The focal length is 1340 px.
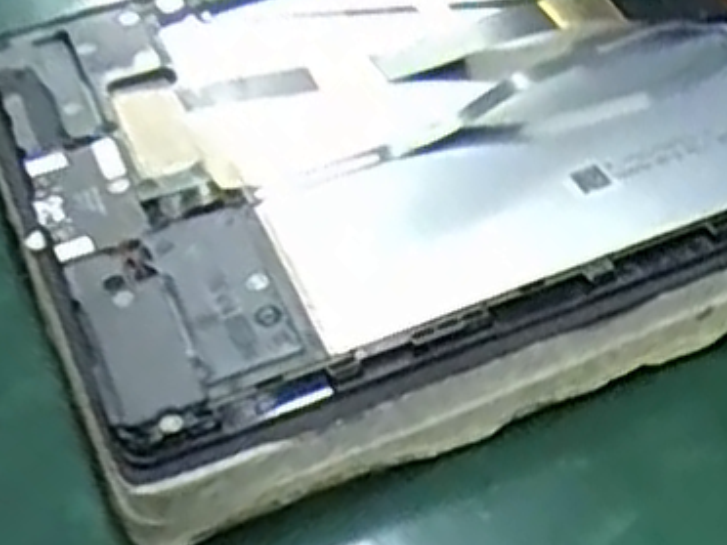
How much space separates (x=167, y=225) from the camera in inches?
12.12

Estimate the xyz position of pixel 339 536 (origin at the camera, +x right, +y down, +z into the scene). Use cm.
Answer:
(-0.5, 5.5, 28.0)

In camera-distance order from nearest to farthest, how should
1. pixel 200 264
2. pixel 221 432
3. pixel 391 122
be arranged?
pixel 221 432 → pixel 200 264 → pixel 391 122

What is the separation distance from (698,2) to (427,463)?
0.150 meters

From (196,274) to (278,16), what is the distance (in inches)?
3.88

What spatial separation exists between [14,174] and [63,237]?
0.102ft

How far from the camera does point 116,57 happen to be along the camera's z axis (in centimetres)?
35.6

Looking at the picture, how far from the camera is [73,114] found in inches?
13.50

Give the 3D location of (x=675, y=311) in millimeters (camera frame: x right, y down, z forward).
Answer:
(70, 9, 293)

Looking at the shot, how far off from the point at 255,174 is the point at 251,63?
44 mm

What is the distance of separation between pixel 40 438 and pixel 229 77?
10.5cm

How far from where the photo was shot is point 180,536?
0.277m

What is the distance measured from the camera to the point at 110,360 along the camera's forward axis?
0.282m

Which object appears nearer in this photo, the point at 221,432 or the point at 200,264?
the point at 221,432

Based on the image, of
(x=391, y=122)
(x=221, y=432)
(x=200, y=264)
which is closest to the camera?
(x=221, y=432)

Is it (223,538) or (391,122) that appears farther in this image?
(391,122)

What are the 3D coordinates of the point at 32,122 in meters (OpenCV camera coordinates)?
(-0.080, -0.037, 0.342)

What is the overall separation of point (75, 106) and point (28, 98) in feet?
0.043

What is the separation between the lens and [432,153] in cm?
32.1

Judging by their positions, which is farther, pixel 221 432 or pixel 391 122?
pixel 391 122

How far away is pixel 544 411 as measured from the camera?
0.959ft

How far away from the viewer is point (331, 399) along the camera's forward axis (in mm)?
271

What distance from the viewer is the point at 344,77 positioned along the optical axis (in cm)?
34.3
